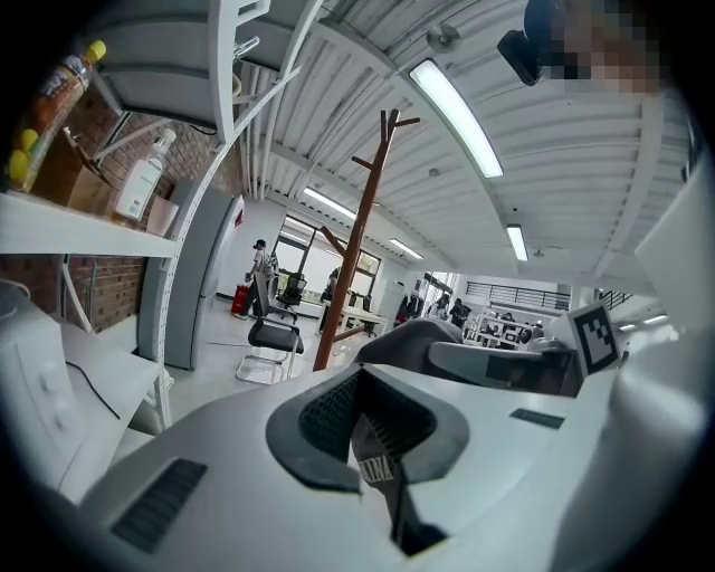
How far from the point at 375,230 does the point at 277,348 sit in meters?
3.590

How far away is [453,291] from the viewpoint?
4448 mm

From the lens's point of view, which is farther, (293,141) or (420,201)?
(420,201)

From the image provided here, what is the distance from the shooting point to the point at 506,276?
358.5 cm

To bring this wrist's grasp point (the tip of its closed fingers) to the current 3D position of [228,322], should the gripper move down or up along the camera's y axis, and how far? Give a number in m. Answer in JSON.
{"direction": "down", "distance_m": 0.565}

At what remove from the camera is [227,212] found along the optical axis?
3.439 ft

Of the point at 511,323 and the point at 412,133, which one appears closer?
the point at 412,133

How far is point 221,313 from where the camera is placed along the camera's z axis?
2468 mm

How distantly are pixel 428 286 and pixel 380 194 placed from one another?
2806 mm

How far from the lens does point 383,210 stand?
330.2 cm

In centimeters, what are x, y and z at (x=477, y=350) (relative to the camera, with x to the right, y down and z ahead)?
(10.1, 5.7, 12.1)

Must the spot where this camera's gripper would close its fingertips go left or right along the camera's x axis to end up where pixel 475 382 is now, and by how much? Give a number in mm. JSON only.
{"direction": "right", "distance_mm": 92}

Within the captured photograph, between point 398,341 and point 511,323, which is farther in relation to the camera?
point 511,323

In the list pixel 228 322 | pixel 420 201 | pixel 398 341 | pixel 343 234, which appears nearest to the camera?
pixel 398 341

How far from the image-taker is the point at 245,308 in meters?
2.782

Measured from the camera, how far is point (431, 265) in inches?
177.25

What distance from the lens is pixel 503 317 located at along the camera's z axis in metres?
3.414

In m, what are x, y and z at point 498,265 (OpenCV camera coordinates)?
(3.723, -0.484, 3.718)

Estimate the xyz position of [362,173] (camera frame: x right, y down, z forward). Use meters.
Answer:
(0.064, -1.814, 2.495)

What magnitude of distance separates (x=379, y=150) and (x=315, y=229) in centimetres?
428.3

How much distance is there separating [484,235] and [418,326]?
3.751 meters

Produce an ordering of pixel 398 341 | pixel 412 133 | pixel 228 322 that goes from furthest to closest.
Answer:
pixel 228 322 > pixel 412 133 > pixel 398 341

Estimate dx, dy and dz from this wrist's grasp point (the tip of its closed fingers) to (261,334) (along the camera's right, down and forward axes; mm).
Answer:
(-848, 392, 1209)

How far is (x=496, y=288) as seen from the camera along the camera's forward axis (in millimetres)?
3899

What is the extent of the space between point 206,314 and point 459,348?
173.6 cm

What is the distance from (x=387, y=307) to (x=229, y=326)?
3.747 meters

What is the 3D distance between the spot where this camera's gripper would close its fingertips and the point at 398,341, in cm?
6.9
